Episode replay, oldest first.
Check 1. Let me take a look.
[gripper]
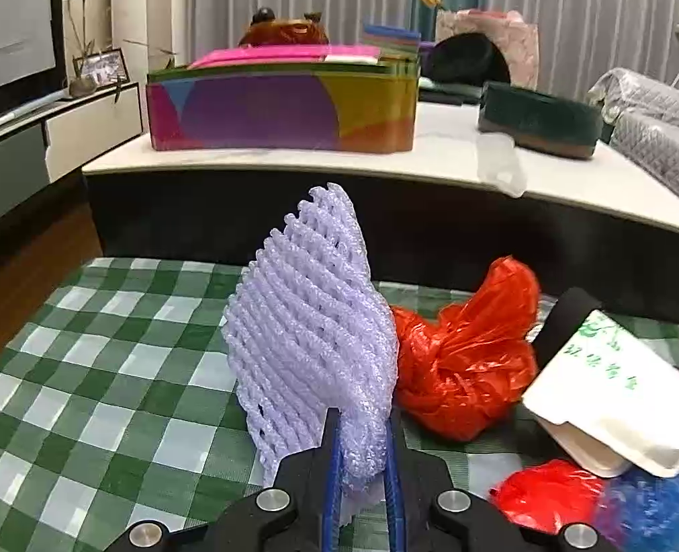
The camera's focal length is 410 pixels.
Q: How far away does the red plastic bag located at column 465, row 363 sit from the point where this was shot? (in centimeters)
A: about 20.2 cm
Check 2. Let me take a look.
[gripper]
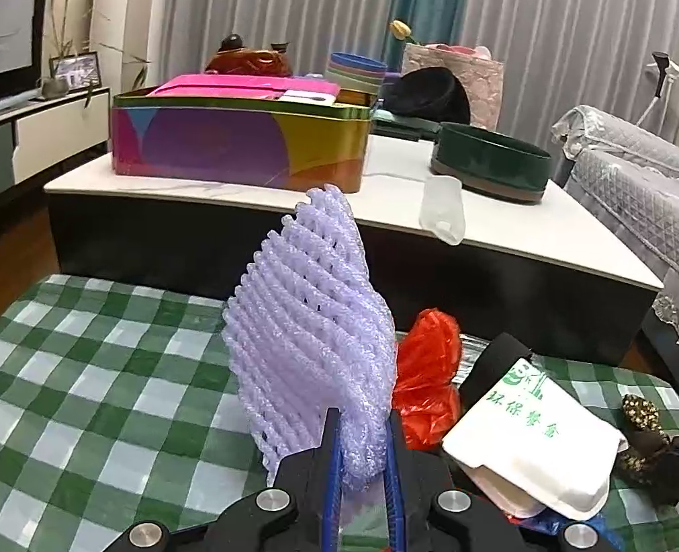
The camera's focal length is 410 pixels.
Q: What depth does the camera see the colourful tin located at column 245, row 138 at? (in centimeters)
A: about 32.3 cm
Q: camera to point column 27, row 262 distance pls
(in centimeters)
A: about 101.3 cm
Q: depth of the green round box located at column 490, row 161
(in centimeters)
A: about 40.3 cm
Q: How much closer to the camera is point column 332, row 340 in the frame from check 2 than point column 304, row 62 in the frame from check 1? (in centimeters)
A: 15.7 cm
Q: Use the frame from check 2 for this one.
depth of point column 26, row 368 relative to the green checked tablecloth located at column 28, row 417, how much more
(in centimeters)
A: about 3.8 cm
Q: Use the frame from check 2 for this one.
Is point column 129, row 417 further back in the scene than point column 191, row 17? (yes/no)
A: no
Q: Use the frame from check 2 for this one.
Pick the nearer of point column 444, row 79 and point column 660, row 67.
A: point column 444, row 79
